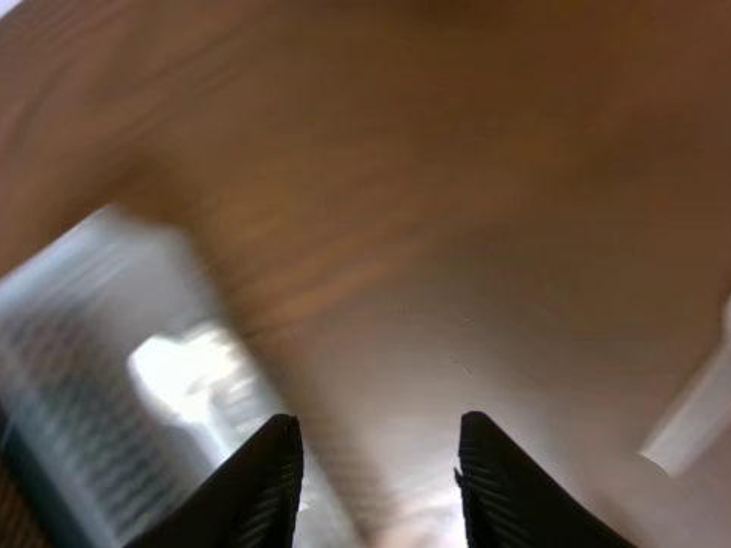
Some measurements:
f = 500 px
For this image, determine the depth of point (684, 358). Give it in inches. 13.6 in
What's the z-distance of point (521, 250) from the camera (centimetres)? 35.9 cm
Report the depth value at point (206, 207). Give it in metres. 0.396 m
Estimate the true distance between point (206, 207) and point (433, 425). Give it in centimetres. 24.7 cm
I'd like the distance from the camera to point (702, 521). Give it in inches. 13.9 in
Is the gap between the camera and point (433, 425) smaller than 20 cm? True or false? false
